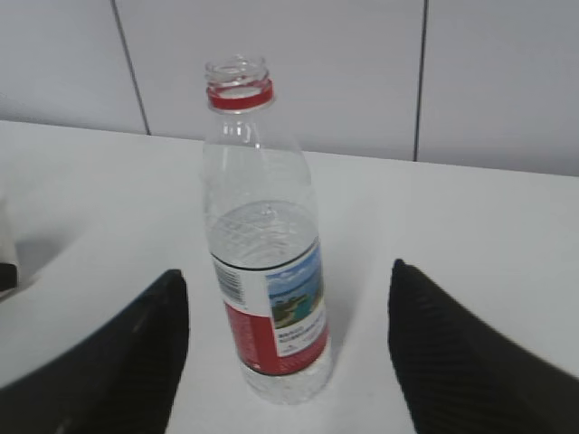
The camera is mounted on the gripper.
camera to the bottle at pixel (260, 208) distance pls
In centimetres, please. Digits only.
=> 22.2
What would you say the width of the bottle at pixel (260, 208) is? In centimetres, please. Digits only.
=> 6.0
